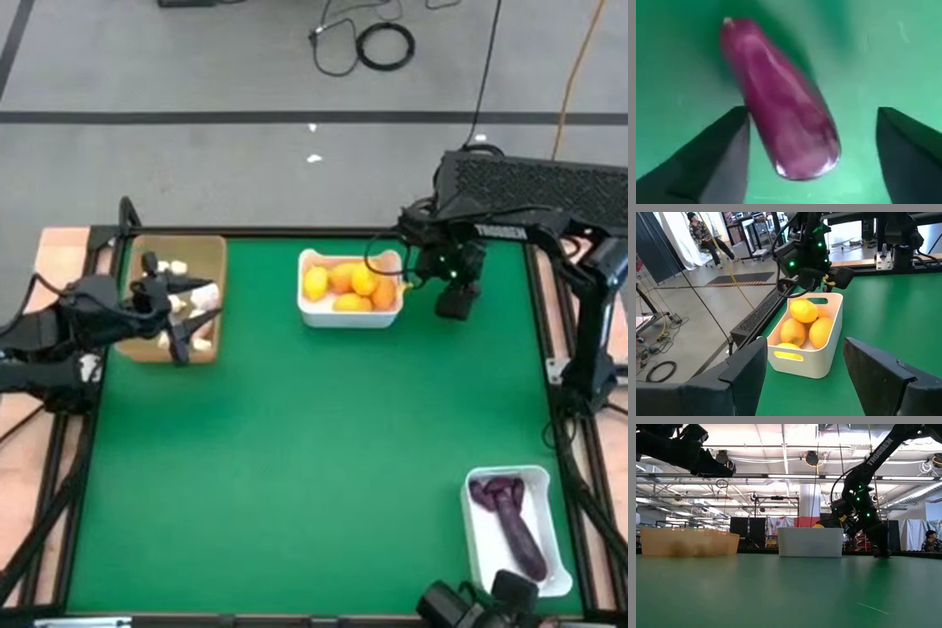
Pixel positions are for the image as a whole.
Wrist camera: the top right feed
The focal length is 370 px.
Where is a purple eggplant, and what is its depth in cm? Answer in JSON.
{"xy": [781, 96], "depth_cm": 9.4}
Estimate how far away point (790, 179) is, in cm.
10.6
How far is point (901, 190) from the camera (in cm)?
8.9
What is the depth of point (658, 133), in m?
0.117
